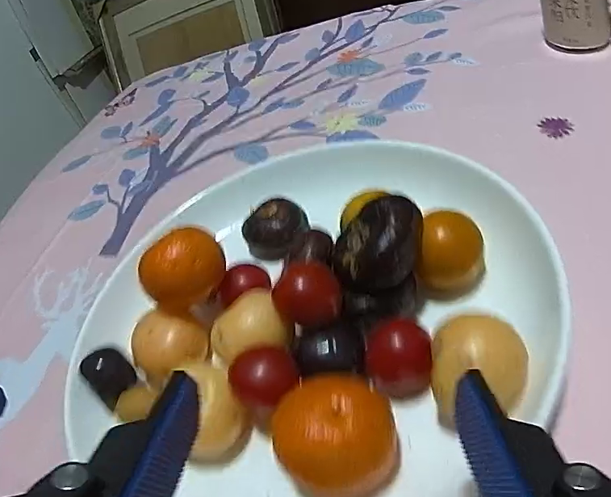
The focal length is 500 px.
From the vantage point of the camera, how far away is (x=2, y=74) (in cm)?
123.9

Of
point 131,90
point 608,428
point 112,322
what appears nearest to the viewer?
point 608,428

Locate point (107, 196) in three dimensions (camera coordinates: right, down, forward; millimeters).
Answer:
(-194, -51, 460)

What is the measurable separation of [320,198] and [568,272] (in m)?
0.156

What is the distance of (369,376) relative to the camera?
0.201m

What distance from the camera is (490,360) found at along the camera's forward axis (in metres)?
0.165

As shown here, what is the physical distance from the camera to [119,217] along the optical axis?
1.393 feet

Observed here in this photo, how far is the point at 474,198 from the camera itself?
251mm

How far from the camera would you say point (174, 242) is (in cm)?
24.0

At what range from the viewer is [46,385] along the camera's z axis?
304mm

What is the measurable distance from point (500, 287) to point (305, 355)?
96mm

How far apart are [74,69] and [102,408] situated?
1.537 meters

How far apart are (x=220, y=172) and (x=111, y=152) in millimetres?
204

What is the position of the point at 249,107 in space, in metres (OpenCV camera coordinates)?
(-0.058, -0.143, 0.491)

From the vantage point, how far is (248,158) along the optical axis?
1.356 ft

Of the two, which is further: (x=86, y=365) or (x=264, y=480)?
(x=86, y=365)

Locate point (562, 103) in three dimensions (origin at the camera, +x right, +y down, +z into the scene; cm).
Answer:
(18.9, -10.8, 32.3)

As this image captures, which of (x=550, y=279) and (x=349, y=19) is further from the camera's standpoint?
(x=349, y=19)

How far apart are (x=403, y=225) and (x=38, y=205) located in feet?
1.518

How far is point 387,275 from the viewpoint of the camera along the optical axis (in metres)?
0.210

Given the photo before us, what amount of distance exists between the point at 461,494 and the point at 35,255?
42.7 cm

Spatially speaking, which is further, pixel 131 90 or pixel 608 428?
pixel 131 90

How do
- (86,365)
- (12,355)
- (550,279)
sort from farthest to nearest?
(12,355), (86,365), (550,279)
